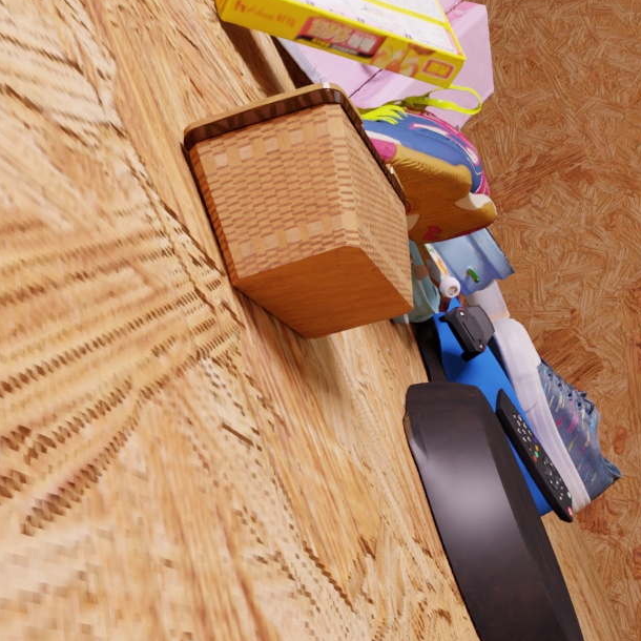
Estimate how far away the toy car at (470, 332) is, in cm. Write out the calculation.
Edges: (455, 307), (482, 352)
Physical span across the view ~ 4.2 cm
Span in the image = sqrt((482 - 455)**2 + (352 - 307)**2) = 52 px
Focal length ~ 960 px
Depth = focal length * physical span / span in the image = 960 * 4.2 / 52 = 77.5 cm
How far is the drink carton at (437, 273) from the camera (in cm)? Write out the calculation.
Edges: (419, 242), (448, 310)
Physical span across the view ~ 6.1 cm
Span in the image = sqrt((448 - 419)**2 + (310 - 242)**2) = 74 px
Depth = focal length * physical span / span in the image = 960 * 6.1 / 74 = 79.1 cm
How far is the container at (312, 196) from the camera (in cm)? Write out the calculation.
Edges: (266, 99), (346, 331)
Physical span across the view ~ 9.8 cm
Span in the image = sqrt((346 - 266)**2 + (331 - 99)**2) = 245 px
Depth = focal length * physical span / span in the image = 960 * 9.8 / 245 = 38.4 cm
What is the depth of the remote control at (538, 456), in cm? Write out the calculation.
Edges: (496, 399), (573, 519)
Physical span across the view ~ 11.5 cm
Span in the image = sqrt((573 - 496)**2 + (519 - 399)**2) = 143 px
Depth = focal length * physical span / span in the image = 960 * 11.5 / 143 = 77.2 cm
